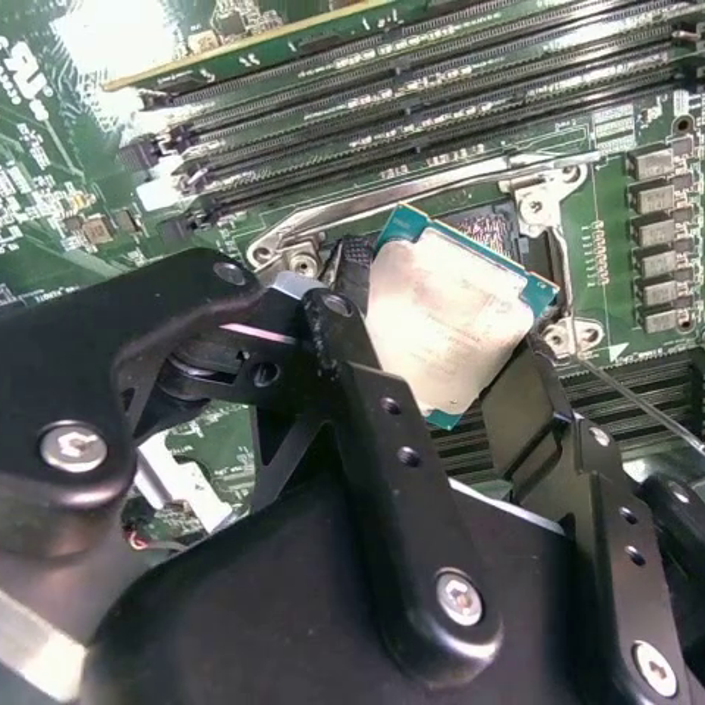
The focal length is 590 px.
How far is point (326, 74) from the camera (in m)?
0.150
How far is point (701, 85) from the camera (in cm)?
14.1
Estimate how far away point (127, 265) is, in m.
0.180
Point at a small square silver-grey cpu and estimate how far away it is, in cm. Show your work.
Pixel: (451, 322)
Edges: (369, 282), (505, 361)
Apparent span = √((505 − 369)² + (361 − 282)²) = 157 px
Physical span ≈ 4.0 cm
Depth = focal length × physical span ÷ apparent span = 590 × 4.0 ÷ 157 = 15.0 cm
